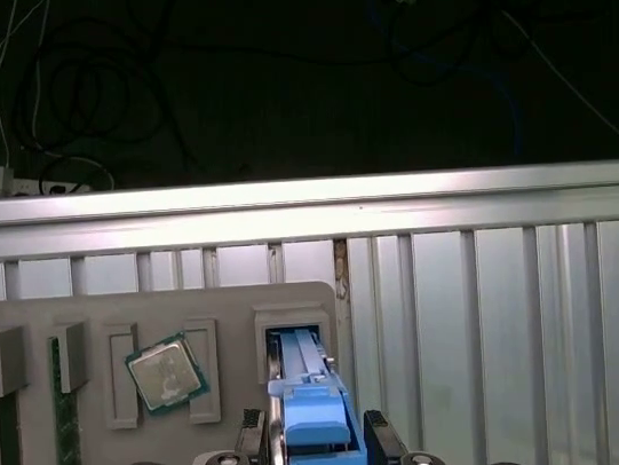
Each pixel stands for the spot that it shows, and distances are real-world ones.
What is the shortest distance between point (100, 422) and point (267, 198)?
0.538 feet

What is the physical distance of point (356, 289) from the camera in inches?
10.97

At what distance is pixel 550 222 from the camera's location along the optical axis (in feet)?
0.95

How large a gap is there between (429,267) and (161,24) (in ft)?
3.46

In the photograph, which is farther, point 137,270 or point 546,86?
point 546,86

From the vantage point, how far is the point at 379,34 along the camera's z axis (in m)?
1.14

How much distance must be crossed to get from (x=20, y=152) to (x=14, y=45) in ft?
0.86

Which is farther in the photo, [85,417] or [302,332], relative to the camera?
[85,417]

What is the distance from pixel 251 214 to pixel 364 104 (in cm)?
92.3

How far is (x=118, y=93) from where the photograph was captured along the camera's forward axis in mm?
1082

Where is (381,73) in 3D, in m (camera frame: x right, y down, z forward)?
(0.177, -0.389, 1.136)

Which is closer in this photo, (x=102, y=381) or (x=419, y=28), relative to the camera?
(x=102, y=381)

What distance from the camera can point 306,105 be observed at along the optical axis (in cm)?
111.7

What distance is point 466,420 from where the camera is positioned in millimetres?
281

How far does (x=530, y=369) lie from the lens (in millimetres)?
286

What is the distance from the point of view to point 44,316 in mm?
252

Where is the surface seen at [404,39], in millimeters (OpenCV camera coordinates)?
(234, -475, 1143)

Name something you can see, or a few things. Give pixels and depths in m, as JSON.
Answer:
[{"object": "disk", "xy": [311, 428], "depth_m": 0.118}, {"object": "grey fixture tray", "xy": [26, 315], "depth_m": 0.251}, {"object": "processor chip", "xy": [166, 375], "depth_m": 0.246}]
